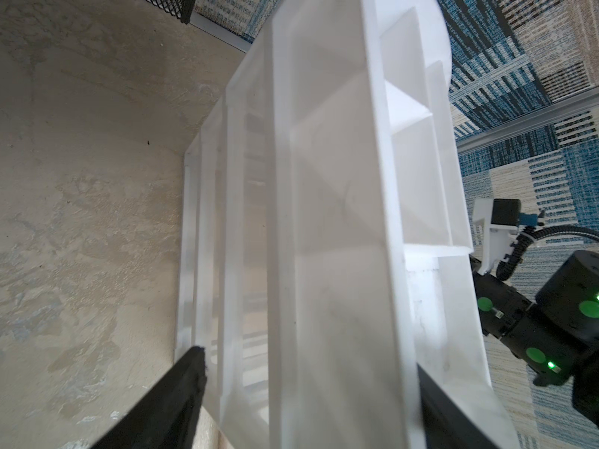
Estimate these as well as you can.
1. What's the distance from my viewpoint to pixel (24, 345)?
~20.6 centimetres
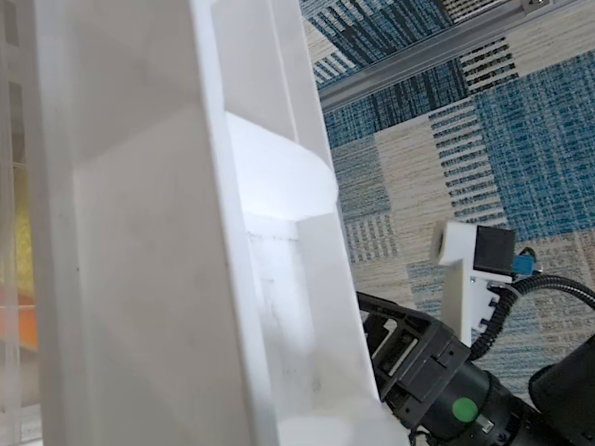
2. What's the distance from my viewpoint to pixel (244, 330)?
~9.1 centimetres
